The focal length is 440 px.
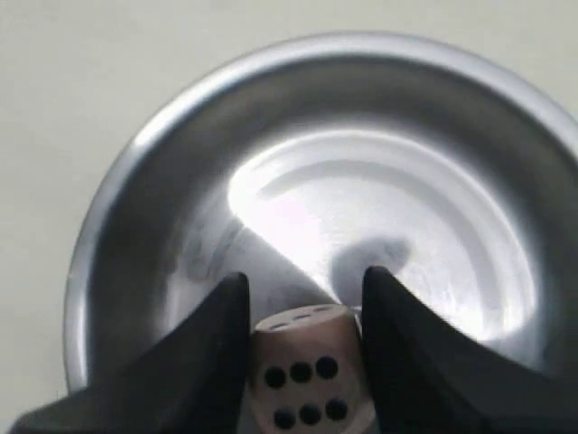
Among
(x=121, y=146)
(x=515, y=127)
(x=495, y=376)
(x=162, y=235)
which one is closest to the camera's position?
(x=495, y=376)

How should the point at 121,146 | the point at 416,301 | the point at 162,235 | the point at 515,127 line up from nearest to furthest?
the point at 416,301 < the point at 515,127 < the point at 162,235 < the point at 121,146

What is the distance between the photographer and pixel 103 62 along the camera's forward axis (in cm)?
20.0

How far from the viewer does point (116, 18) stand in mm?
201

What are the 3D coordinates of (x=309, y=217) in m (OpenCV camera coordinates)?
(0.009, 0.007, 0.179)

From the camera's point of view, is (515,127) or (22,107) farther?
(22,107)

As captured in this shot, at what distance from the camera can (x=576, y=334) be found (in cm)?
14.9

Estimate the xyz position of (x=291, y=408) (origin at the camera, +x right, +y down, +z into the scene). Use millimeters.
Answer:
(1, 49, 106)

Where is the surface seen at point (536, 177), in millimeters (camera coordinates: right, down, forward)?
(83, -7, 150)

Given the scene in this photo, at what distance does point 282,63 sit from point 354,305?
0.308ft

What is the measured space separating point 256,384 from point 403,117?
109mm

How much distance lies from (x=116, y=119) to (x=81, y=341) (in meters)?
0.097

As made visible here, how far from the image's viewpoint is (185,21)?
0.646ft

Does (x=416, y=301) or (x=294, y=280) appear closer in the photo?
(x=416, y=301)

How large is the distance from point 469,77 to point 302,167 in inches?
2.78

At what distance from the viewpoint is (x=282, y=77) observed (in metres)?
0.151

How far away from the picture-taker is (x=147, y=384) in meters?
0.066

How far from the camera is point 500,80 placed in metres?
0.132

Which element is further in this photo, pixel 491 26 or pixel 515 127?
pixel 491 26

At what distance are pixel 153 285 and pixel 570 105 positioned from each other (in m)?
0.175

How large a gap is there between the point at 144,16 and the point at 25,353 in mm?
154

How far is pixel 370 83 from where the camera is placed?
0.507 ft

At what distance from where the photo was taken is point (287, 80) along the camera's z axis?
0.152m
